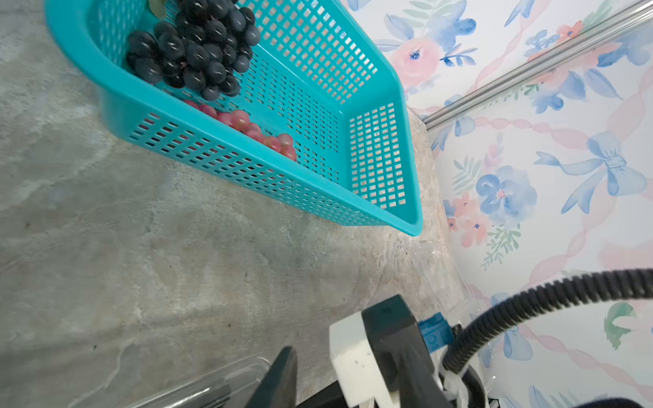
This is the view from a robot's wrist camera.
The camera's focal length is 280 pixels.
Say the depth of the spot at pixel [298, 5]. Use cm.
=> 34.6
Quick one: depth of the spot at pixel [530, 119]? Use cm.
=> 68.1
I need to know which of the spot at pixel [203, 106] and the spot at pixel [39, 351] is farther from the camera.
=> spot at pixel [203, 106]
Who's closer to the camera, the spot at pixel [61, 400] or the spot at pixel [218, 342]?
=> spot at pixel [61, 400]
